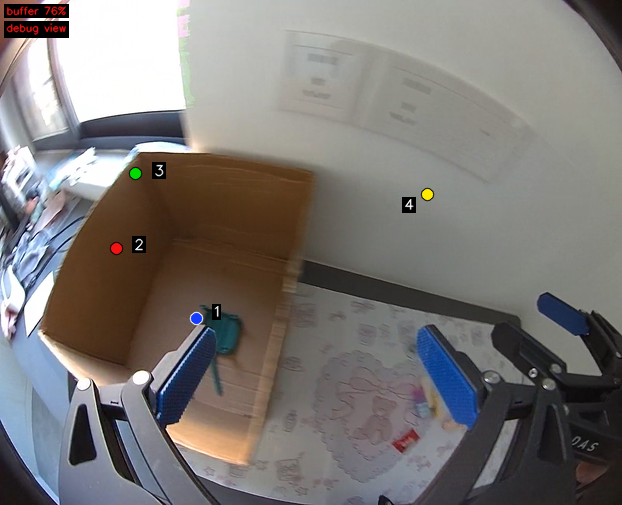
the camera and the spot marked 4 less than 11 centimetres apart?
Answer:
no
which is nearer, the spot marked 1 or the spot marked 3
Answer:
the spot marked 3
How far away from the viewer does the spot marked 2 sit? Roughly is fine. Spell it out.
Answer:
twenty-seven centimetres
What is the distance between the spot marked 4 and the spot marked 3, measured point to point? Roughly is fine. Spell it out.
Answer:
forty-two centimetres
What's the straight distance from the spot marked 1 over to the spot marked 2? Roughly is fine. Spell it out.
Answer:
eighteen centimetres
